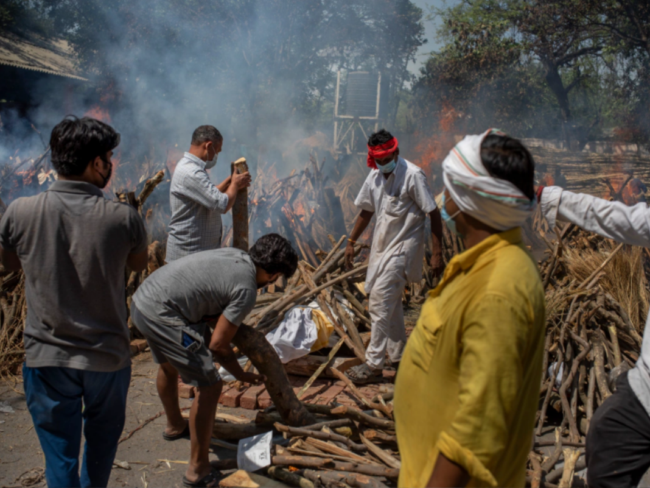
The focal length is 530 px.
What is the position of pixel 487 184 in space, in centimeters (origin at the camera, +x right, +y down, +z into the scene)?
(47, -17, 153)

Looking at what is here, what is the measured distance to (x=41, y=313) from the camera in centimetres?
241

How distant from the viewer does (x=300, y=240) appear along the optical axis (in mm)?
9116

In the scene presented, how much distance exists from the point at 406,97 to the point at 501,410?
107ft

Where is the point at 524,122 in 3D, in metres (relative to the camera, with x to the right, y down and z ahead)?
(7.42, -4.51, 19.59)

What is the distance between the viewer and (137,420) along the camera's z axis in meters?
4.31

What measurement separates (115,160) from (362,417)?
1326 cm

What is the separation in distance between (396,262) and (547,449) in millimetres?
1968

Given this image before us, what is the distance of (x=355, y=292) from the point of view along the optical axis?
6.38 metres

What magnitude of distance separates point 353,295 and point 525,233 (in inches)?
260

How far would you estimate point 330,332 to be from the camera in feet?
17.5

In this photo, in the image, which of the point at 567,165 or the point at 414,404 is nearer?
the point at 414,404

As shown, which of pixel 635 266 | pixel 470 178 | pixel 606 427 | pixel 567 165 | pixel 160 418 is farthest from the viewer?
pixel 567 165

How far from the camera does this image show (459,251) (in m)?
8.10

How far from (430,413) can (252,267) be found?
5.78ft

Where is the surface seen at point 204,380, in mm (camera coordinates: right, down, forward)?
(-701, 796, 3108)

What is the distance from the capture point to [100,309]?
2.46 m

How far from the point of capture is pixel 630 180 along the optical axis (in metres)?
12.7

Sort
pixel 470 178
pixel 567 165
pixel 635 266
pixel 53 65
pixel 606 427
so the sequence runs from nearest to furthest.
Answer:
pixel 470 178 < pixel 606 427 < pixel 635 266 < pixel 567 165 < pixel 53 65

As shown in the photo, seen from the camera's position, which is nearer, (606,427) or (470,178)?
(470,178)

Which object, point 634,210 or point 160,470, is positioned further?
point 160,470

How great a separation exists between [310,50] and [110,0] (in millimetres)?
7809

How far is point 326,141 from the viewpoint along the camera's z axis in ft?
70.6
